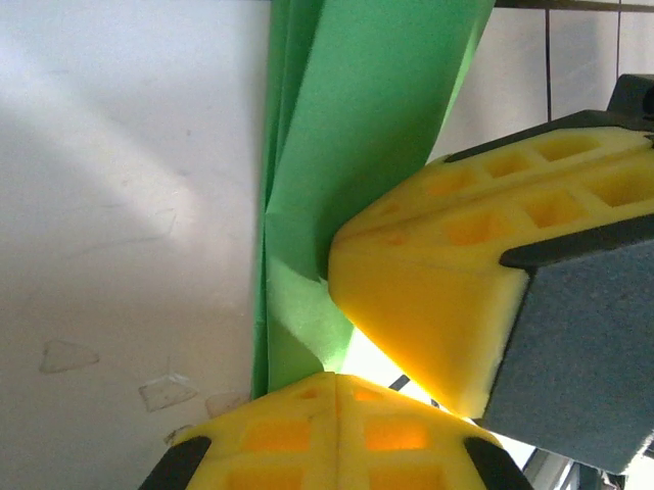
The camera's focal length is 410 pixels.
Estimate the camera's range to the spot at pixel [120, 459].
6.5cm
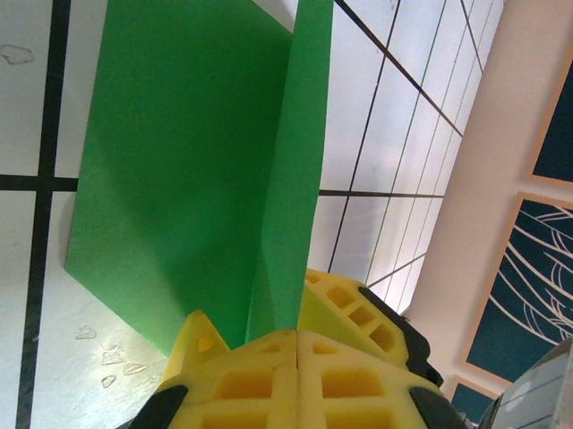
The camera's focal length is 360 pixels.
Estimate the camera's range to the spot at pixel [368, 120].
25.0cm
